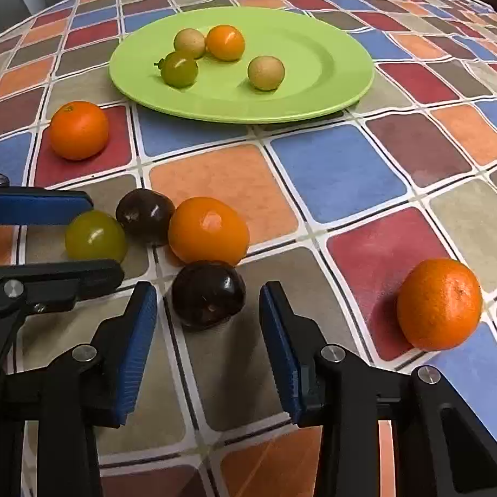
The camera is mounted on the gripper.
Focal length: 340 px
**If the arms must not cross, with one working from the image's left and the other from its right, which object goes to the right arm, the green fruit at [92, 236] or the dark purple fruit at [207, 290]? Answer in JSON.**
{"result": "the dark purple fruit"}

**Suppose the image is cut in two down the middle and only the left piece is saved. Is the green fruit at [92, 236] in the saved piece? Answer in JSON.**
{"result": "yes"}

